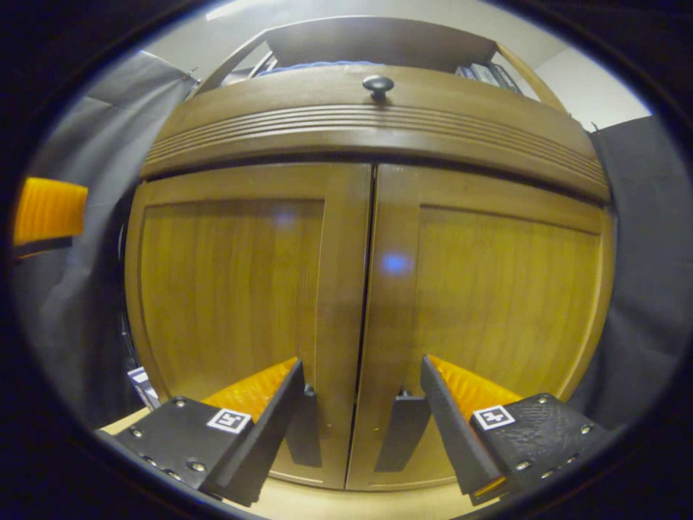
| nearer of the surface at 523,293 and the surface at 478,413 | The surface at 478,413 |
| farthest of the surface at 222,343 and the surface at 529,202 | The surface at 222,343 |
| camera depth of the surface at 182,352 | 174 mm |
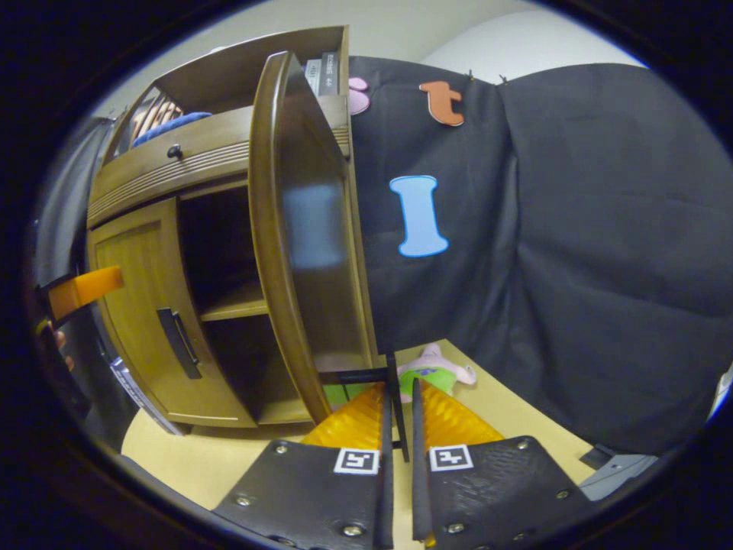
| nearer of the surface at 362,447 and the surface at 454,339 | The surface at 362,447 |
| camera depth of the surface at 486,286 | 888 mm |
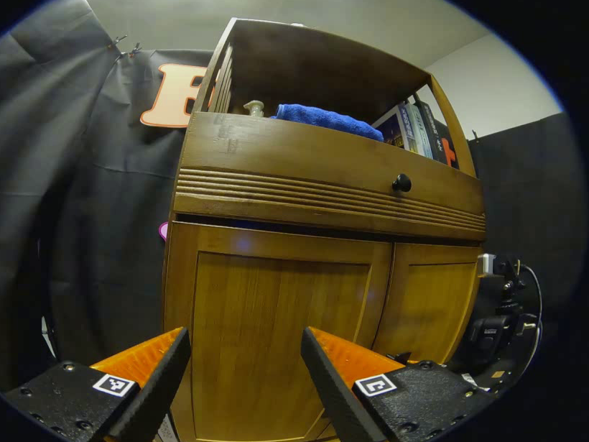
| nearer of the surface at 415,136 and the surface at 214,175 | The surface at 214,175 |
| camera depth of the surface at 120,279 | 436 mm |
